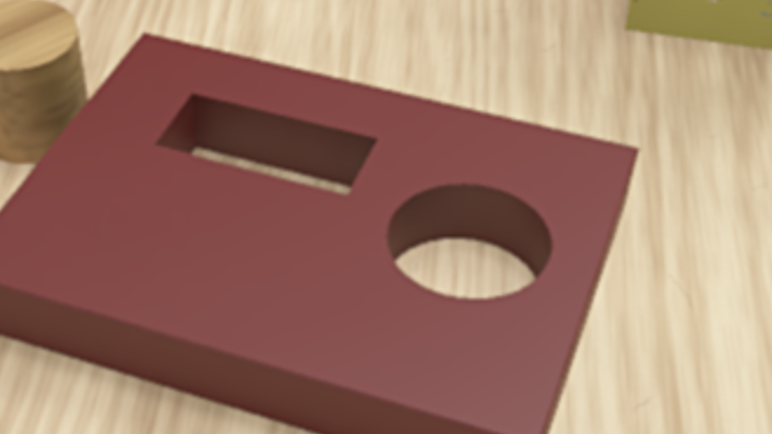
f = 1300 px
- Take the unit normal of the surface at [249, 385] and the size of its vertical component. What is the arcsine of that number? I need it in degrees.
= 0
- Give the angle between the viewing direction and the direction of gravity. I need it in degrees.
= 47
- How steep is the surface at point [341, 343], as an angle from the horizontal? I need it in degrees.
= 0
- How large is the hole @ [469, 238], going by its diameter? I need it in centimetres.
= 4
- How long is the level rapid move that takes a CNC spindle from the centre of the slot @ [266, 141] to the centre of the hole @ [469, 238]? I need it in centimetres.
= 6
